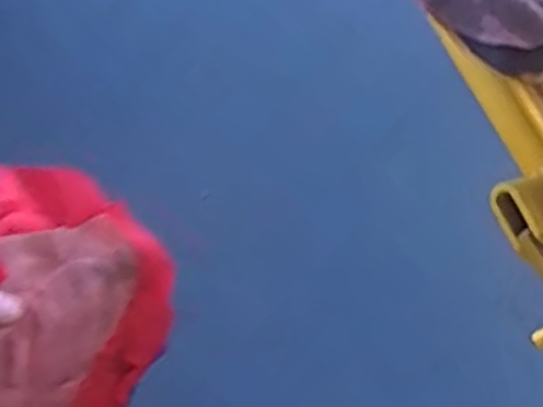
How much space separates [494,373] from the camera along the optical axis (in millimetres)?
1442

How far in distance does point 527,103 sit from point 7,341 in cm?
30.3

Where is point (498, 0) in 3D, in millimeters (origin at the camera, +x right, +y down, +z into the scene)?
(126, -113, 475)

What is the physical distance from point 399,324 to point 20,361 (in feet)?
3.44

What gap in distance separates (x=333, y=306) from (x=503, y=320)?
0.28 metres

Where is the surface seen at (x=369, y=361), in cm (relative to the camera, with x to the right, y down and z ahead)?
(16.4, 26.3, 144.8)

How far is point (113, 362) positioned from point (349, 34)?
54.44 inches

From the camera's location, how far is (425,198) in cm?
147.2

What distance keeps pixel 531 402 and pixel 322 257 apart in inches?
16.69

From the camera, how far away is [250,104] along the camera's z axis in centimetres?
181.3

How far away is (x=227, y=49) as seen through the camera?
194.9 cm

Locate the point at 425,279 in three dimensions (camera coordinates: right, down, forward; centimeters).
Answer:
(25.7, 12.7, 144.2)

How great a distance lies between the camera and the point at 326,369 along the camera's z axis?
145.0 centimetres

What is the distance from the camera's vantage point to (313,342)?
4.775ft

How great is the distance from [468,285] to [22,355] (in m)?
1.07

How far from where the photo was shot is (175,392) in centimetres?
146.1

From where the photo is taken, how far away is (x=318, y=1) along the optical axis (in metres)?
1.84

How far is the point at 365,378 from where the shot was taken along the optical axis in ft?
4.75
